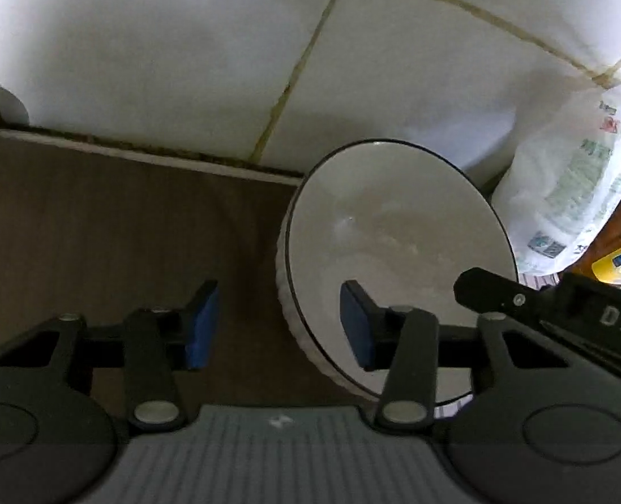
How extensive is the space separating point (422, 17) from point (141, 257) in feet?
0.505

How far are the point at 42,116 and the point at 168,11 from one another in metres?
0.091

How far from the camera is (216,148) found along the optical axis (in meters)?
0.201

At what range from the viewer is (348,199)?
186 mm

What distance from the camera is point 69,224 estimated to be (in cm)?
16.8

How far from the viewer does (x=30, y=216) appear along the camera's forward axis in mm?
161

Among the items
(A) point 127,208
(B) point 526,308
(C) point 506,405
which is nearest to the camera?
(C) point 506,405

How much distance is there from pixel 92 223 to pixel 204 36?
97mm

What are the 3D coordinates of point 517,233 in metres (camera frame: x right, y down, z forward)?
(0.120, -0.007, 0.223)

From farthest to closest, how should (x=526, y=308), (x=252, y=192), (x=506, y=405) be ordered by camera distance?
(x=252, y=192), (x=526, y=308), (x=506, y=405)

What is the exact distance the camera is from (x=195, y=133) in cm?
18.9

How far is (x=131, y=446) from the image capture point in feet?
0.175

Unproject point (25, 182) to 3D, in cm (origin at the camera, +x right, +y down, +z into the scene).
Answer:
(-13.3, -2.9, 16.4)

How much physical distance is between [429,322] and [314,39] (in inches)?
4.31

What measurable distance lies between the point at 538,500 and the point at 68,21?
0.606 feet

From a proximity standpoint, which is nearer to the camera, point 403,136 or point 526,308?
point 526,308

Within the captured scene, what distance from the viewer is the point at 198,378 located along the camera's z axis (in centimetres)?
17.1

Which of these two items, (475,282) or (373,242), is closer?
(475,282)

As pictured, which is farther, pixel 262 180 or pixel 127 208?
pixel 262 180

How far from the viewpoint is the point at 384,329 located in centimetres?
9.9

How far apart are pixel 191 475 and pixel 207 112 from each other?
16.0 centimetres

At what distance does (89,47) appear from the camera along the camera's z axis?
0.437ft

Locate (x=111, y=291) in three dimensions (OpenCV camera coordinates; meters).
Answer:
(-0.085, 0.019, 0.168)
